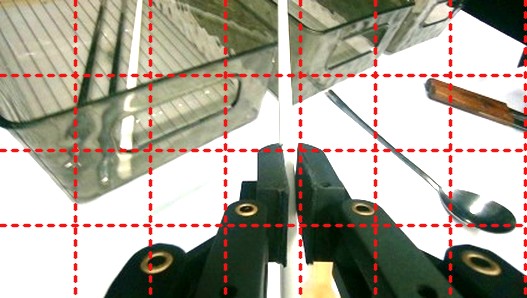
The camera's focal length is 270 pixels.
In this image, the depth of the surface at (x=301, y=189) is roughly 3.4 inches.
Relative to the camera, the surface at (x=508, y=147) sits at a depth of 11.3 inches.
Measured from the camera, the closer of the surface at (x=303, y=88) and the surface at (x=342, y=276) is the surface at (x=342, y=276).
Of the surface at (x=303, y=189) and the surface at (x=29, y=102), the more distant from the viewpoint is the surface at (x=29, y=102).
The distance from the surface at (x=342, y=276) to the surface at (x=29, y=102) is 9.6 inches.
